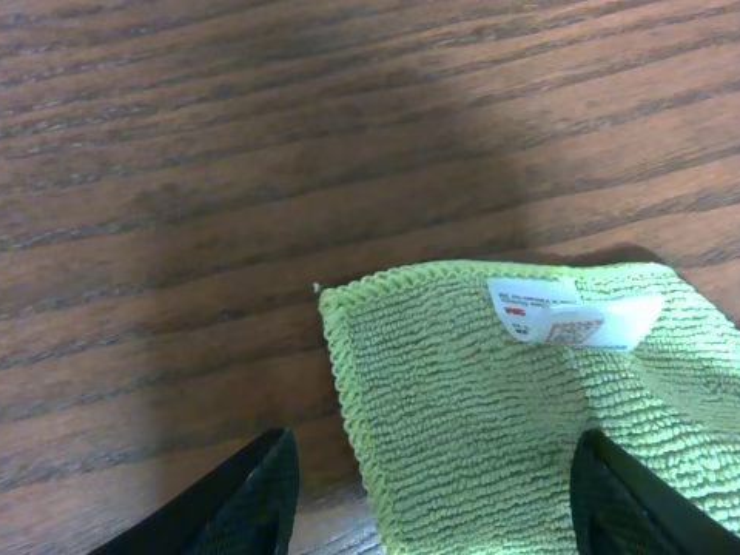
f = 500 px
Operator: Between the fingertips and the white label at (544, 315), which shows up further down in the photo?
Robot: The fingertips are further down in the photo.
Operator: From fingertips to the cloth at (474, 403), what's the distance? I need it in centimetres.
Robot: Roughly 1.5 cm.
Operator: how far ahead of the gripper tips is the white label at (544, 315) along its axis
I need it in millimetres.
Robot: I'd say 22 mm.
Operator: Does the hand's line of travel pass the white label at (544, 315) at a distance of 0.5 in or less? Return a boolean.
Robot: false
